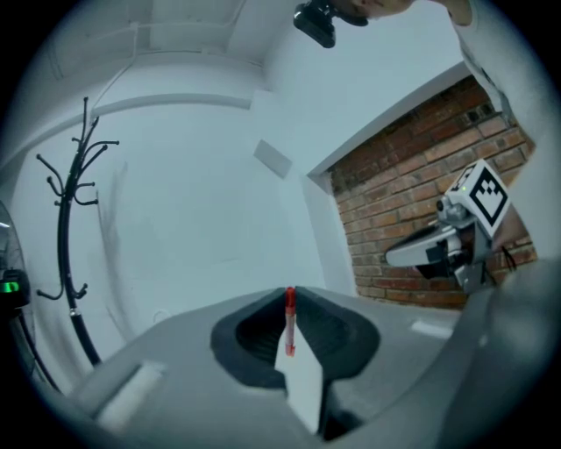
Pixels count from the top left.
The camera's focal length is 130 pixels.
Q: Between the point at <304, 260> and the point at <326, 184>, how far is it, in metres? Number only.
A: 0.432
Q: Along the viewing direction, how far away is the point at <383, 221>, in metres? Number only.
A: 0.484
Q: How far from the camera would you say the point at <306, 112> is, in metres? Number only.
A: 0.561
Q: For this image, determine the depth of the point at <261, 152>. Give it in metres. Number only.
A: 0.665
